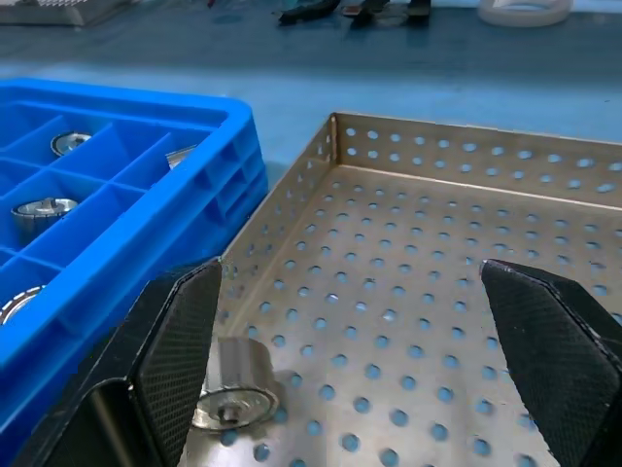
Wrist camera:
Compare the depth of the roller at (232, 393) and the spot at pixel (271, 198). Which is farther?
spot at pixel (271, 198)
Depth to the spot at pixel (478, 101), please. (in centimeters)
32.0
Compute the depth of the spot at pixel (526, 341) in camera coordinates. (in centimeters)
8.1
How much distance separates the camera from the spot at pixel (343, 33)? (in centimeters)
47.7
How far from the camera would you say the spot at pixel (173, 251) is? (in centimeters)
17.8
I want to know how far the spot at pixel (212, 189) is from the camera. (in centimeters)
19.5
How far does the camera sit from the spot at pixel (563, 413)? (in centimeters)
6.8
